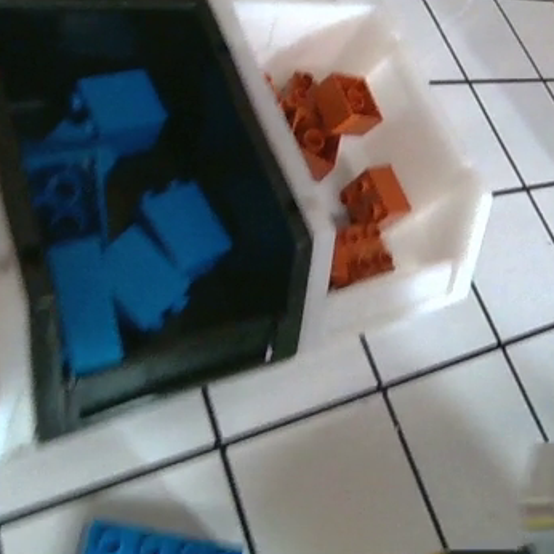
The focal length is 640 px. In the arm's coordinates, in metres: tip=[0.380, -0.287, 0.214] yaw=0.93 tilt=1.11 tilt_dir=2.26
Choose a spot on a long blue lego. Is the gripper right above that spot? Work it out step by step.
Long blue lego: at (92, 341)
Where the gripper would land: (36, 530)
Error right in the picture ≈ 0.000 m
Error up in the picture ≈ 0.059 m
Picture right, in the arm's axes = (cos(yaw), sin(yaw)) = (cos(0.93), sin(0.93)) = (0.598, 0.802)
Picture up, in the arm's axes = (-sin(yaw), cos(yaw)) = (-0.802, 0.598)
Move = error right × picture right + error up × picture up = 0.000 × (0.598, 0.802) + 0.059 × (-0.802, 0.598) = (-0.047, 0.035) m
Goal = tip + move = (0.380, -0.287) + (-0.047, 0.035) = (0.333, -0.252) m
Length of the move = √((-0.047)² + 0.035²) = 0.059 m
Lined up (within 0.02 m)? 0.059 ≥ 0.02, so no
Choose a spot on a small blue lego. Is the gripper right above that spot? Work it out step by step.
Small blue lego: at (149, 285)
Where the gripper would land: (36, 530)
Error right in the picture ≈ 0.024 m
Error up in the picture ≈ 0.094 m
Picture right, in the arm's axes = (cos(yaw), sin(yaw)) = (cos(0.93), sin(0.93)) = (0.598, 0.802)
Picture up, in the arm's axes = (-sin(yaw), cos(yaw)) = (-0.802, 0.598)
Move = error right × picture right + error up × picture up = 0.024 × (0.598, 0.802) + 0.094 × (-0.802, 0.598) = (-0.061, 0.075) m
Goal = tip + move = (0.380, -0.287) + (-0.061, 0.075) = (0.319, -0.212) m
Length of the move = √((-0.061)² + 0.075²) = 0.097 m
Lined up (within 0.02 m)? 0.097 ≥ 0.02, so no
